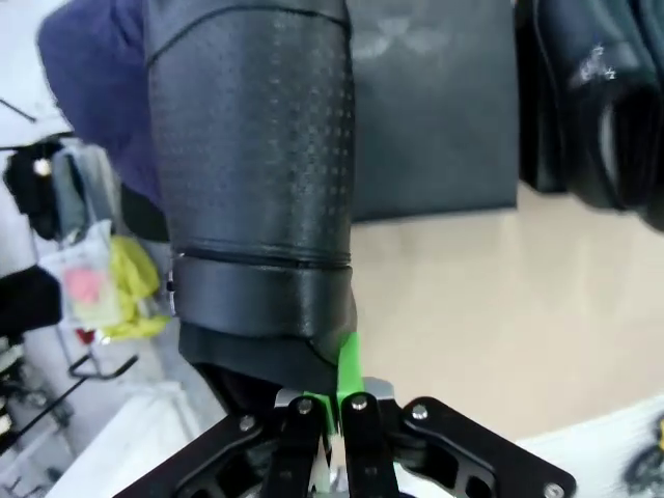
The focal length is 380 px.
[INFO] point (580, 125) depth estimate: 0.237 m
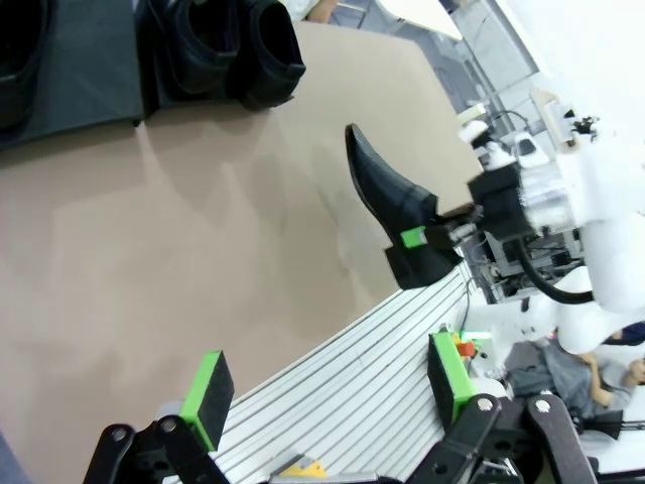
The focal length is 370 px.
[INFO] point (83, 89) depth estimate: 0.322 m
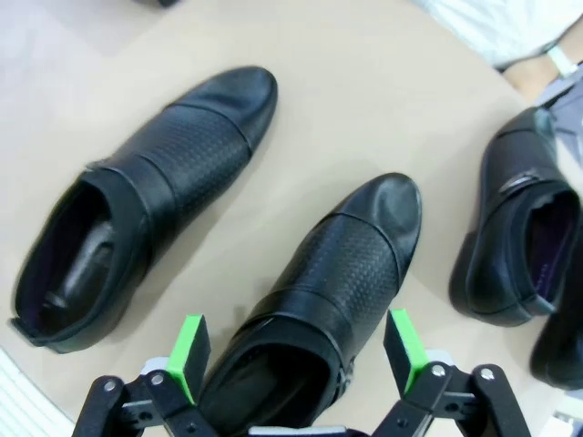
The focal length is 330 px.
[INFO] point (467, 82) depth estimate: 0.322 m
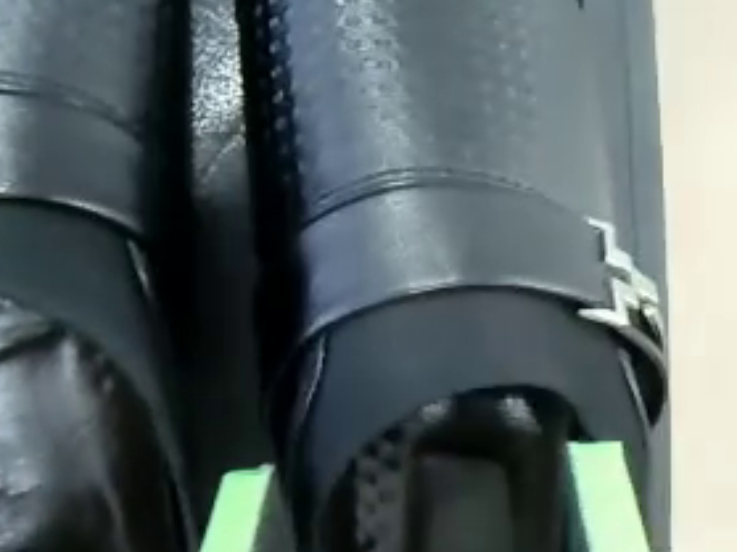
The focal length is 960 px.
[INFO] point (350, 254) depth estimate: 0.156 m
